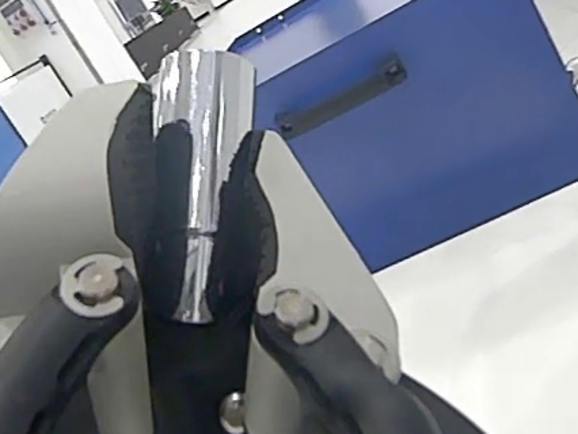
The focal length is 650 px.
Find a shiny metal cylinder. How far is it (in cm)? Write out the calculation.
Pixel: (202, 91)
Endpoints: (204, 52), (204, 323)
Span in pixels = 323 - 52 = 271 px
Actual span ≈ 5.0 cm
Distance = focal length * actual span / span in pixels = 650 * 5.0 / 271 = 12.0 cm
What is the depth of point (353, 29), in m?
0.675
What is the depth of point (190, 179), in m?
0.116
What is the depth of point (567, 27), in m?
2.761
